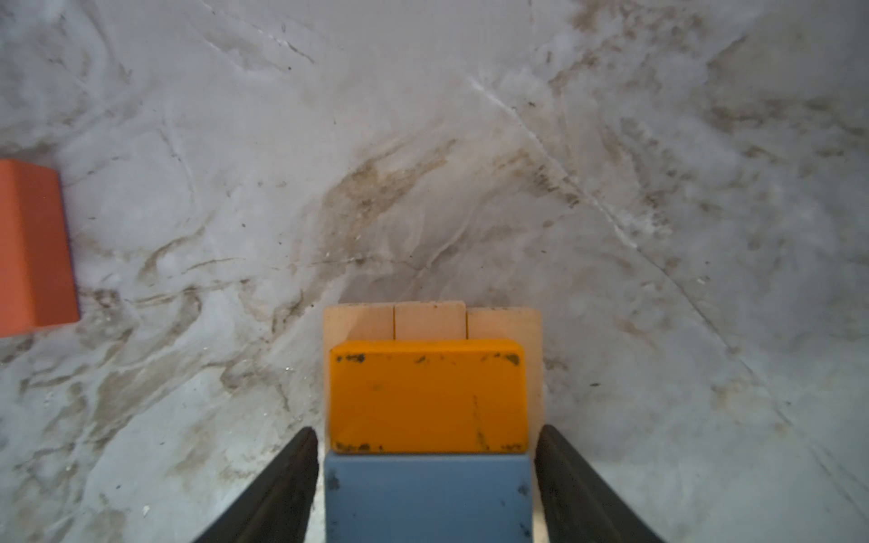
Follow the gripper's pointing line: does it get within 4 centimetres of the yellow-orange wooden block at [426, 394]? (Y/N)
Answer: Y.
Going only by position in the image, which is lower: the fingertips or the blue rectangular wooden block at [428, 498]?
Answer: The blue rectangular wooden block at [428, 498].
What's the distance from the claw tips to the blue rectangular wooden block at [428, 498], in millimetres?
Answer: 13 millimetres.
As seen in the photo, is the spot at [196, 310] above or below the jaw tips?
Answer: Above.
